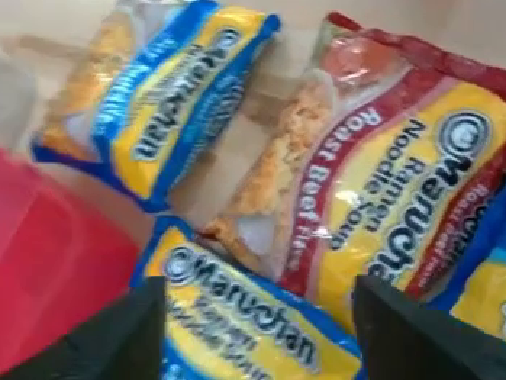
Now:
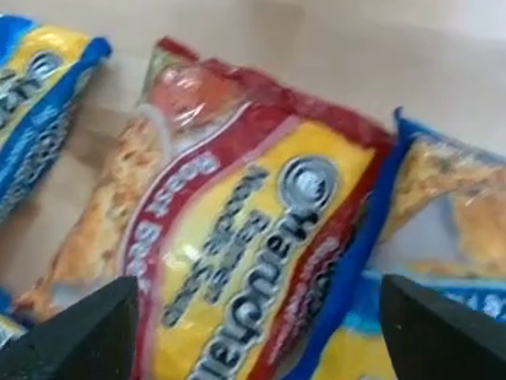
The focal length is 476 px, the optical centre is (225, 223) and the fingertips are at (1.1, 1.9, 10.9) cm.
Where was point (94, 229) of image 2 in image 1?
[272, 171]
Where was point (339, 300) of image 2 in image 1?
[486, 238]
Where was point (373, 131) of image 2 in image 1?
out of view
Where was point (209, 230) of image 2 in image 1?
[371, 172]
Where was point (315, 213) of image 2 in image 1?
[469, 160]
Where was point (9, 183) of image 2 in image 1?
[198, 135]
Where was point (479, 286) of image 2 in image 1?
out of view
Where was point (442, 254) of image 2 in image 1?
out of view
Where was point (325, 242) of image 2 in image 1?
[475, 188]
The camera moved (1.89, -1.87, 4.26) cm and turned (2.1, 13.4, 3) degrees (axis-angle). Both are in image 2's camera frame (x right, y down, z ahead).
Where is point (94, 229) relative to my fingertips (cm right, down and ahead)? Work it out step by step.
Match in image 1: (272, 171)
Lens distortion: small
Without the rotation = (272, 171) rotated by (-2.1, -13.4, -3) degrees = (158, 189)
Parallax in x = 158 - 94 = 64 px
Pixels from centre = 158 - 225 = -67 px
Depth = (focal length × move right - pixels from centre × move ahead) / parallax = (476 × 1.89 - (-67) × 4.26) / 64 = (899.64 - (-285.42)) / 64 = 1185.06 / 64 = 18.5 cm
Right of the camera = (x - centre x) × depth / focal length = (94 - 225) × 18.5 / 476 = -5.1 cm
Down from the camera = (y - centre y) × depth / focal length = (229 - 223) × 18.5 / 476 = 0.2 cm
Offset = (right, down, depth) - fingertips = (-5.1, 0.2, 18.5) - (1.1, 1.9, 10.9) = (-6.2, -1.7, 7.6) cm
Between the fingers? no
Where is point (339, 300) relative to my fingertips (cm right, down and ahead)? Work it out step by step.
Match in image 1: (486, 238)
Lens distortion: small
Without the rotation = (486, 238) rotated by (-2.1, -13.4, -3) degrees = (357, 244)
Parallax in y = 244 - 300 = -56 px
Pixels from centre = 244 - 223 = 21 px
Depth = (focal length × move down - pixels from centre × move ahead) / parallax = (476 × (-1.87) - 21 × 4.26) / (-56) = (-890.12 - 89.46) / (-56) = -979.58 / (-56) = 17.5 cm
Right of the camera = (x - centre x) × depth / focal length = (339 - 225) × 17.5 / 476 = 4.2 cm
Down from the camera = (y - centre y) × depth / focal length = (300 - 223) × 17.5 / 476 = 2.8 cm
Offset = (right, down, depth) - fingertips = (4.2, 2.8, 17.5) - (1.1, 1.9, 10.9) = (3.1, 0.9, 6.6) cm
Between the fingers? no
